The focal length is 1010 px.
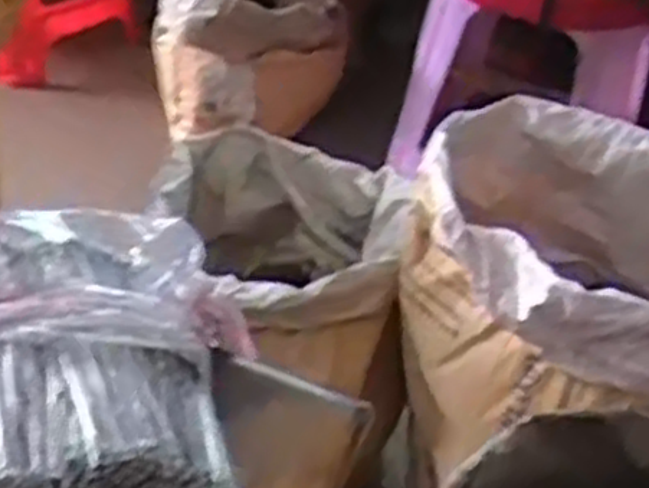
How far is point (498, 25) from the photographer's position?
1.87m

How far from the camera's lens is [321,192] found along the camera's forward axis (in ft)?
4.20

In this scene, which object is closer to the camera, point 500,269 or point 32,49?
point 500,269

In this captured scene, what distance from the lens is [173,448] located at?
1.681 ft

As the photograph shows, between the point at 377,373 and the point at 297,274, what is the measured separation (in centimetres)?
18.0

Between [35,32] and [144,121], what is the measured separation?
0.28 meters

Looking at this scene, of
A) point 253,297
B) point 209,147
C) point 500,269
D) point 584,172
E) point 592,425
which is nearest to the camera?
point 592,425

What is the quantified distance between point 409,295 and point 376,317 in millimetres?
81

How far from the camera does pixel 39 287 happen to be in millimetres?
577

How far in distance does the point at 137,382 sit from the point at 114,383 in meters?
0.01

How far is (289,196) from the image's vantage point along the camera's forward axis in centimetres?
123.5

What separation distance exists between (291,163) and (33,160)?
3.215 feet

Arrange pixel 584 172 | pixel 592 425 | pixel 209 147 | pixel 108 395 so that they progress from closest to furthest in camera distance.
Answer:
1. pixel 108 395
2. pixel 592 425
3. pixel 584 172
4. pixel 209 147

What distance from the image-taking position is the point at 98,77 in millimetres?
2072

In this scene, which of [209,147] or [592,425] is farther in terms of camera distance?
[209,147]

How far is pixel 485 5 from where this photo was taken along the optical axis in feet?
6.05

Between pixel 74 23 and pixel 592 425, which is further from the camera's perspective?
pixel 74 23

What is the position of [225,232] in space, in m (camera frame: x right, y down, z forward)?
(-0.122, -0.014, 1.234)

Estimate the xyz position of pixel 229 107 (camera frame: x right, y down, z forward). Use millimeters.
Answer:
(-183, -263, 1933)

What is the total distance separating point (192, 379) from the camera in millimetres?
579

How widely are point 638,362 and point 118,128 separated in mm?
1462

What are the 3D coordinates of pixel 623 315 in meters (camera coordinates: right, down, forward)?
(0.231, 0.055, 0.793)

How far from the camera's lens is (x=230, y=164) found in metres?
1.24
